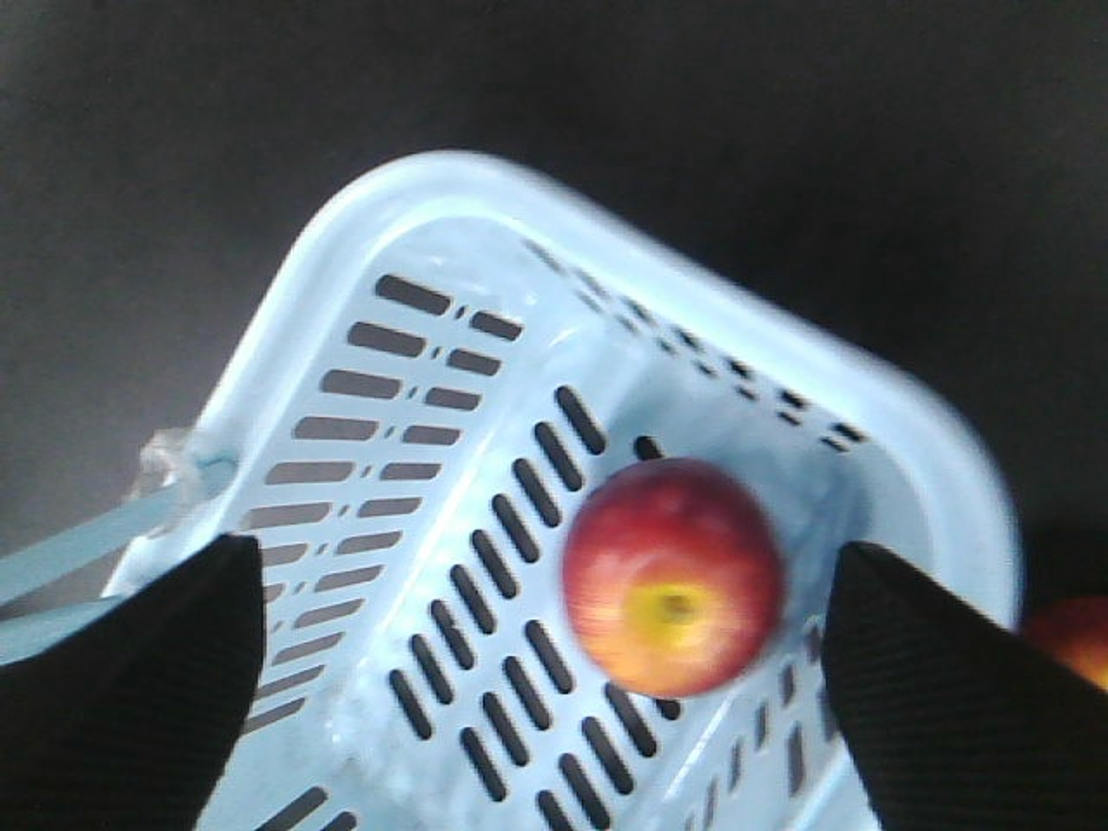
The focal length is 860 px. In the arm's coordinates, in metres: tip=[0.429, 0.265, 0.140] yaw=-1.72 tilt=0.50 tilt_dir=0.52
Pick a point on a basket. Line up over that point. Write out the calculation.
Basket: pixel (468, 345)
Where the gripper would land: (715, 490)
Gap right in the image: about -0.084 m
Gap up in the image: about 0.047 m
Image right, in the arm's axes = (cos(yaw), sin(yaw)) = (cos(-1.72), sin(-1.72)) = (-0.149, -0.989)
Image up, in the arm's axes = (-sin(yaw), cos(yaw)) = (0.989, -0.149)
Move = gap right * image right + gap up * image up = -0.084 * (-0.149, -0.989) + 0.047 * (0.989, -0.149) = (0.059, 0.076) m
Goal = tip + move = (0.429, 0.265) + (0.059, 0.076) = (0.488, 0.341) m
Distance to move = sqrt(0.059^2 + 0.076^2) = 0.096 m
Lined up before the move (within 0.02 m)? 0.096 >= 0.02, so no
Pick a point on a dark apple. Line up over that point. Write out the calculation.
Dark apple: pixel (670, 566)
Where the gripper would land: (715, 490)
Gap right in the image: about -0.013 m
Gap up in the image: about -0.025 m
Image right, in the arm's axes = (cos(yaw), sin(yaw)) = (cos(-1.72), sin(-1.72)) = (-0.149, -0.989)
Image up, in the arm's axes = (-sin(yaw), cos(yaw)) = (0.989, -0.149)
Move = gap right * image right + gap up * image up = -0.013 * (-0.149, -0.989) + (-0.025) * (0.989, -0.149) = (-0.023, 0.017) m
Goal = tip + move = (0.429, 0.265) + (-0.023, 0.017) = (0.406, 0.282) m
Distance to move = sqrt((-0.023)^2 + 0.017^2) = 0.029 m
Lined up before the move (within 0.02 m)? 0.029 >= 0.02, so no
